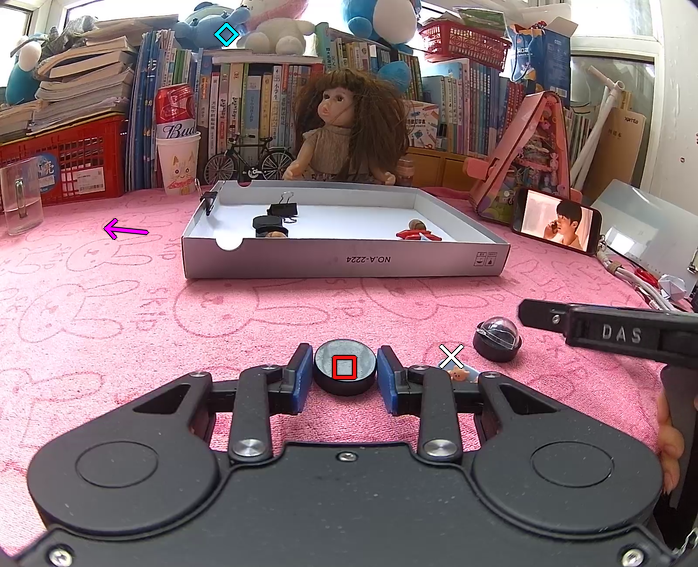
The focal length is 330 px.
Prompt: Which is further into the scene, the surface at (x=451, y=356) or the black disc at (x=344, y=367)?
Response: the surface at (x=451, y=356)

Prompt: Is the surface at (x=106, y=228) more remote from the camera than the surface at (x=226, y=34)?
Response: no

